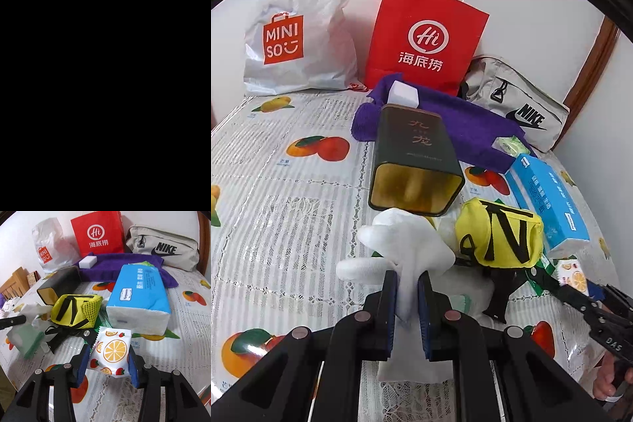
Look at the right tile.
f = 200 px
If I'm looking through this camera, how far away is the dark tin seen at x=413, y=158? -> 0.164 m.
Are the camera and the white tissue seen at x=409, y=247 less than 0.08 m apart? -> No.
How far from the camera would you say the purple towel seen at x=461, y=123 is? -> 0.397 m.
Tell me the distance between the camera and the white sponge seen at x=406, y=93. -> 0.322 m.
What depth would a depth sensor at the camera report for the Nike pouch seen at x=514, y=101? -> 0.419 m.
